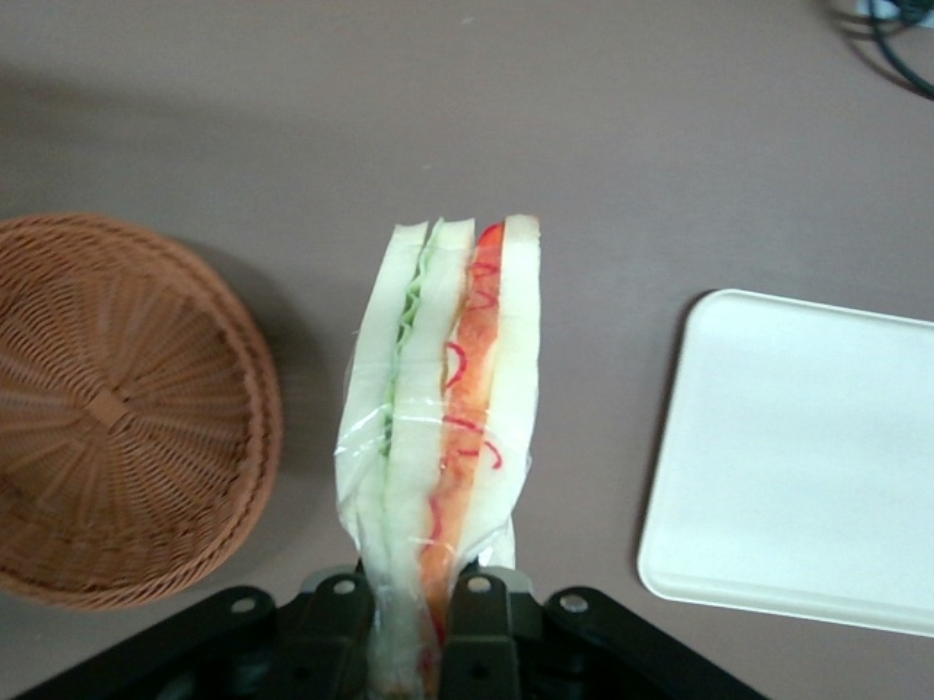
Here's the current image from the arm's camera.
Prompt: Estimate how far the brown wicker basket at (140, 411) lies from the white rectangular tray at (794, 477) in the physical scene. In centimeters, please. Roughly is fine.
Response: It's about 54 cm.

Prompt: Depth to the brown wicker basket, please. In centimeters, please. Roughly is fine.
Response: I'd estimate 44 cm.

